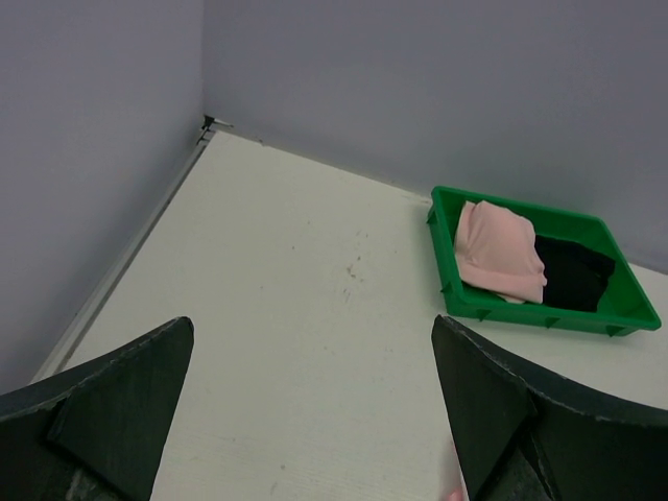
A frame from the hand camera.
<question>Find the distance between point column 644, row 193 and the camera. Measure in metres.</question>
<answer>From the lens, point column 644, row 193 is about 0.763 m away.</answer>
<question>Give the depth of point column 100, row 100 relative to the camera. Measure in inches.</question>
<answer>Point column 100, row 100 is at a depth of 17.8 in.</answer>
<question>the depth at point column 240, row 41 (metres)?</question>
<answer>Measured from the camera, point column 240, row 41 is 0.677 m away.</answer>
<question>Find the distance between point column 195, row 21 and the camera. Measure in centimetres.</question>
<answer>Point column 195, row 21 lies at roughly 63.0 cm from the camera.</answer>
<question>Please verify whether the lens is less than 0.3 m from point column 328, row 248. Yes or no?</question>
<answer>no</answer>
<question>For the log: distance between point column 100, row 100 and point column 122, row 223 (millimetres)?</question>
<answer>The distance separating point column 100, row 100 and point column 122, row 223 is roughly 193 mm.</answer>
